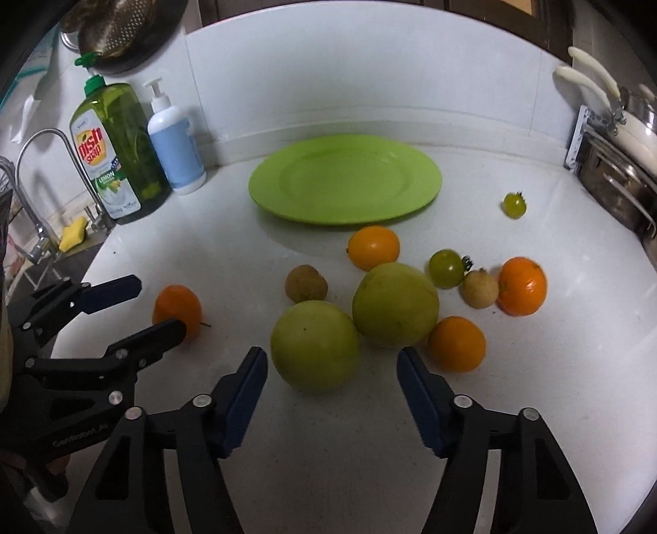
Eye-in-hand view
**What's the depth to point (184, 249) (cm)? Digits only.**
23.0

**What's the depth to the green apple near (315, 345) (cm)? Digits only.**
11.2

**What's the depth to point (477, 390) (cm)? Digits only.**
12.6

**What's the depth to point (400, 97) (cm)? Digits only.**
30.0

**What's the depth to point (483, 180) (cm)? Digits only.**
27.6

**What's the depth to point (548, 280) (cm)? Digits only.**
16.8

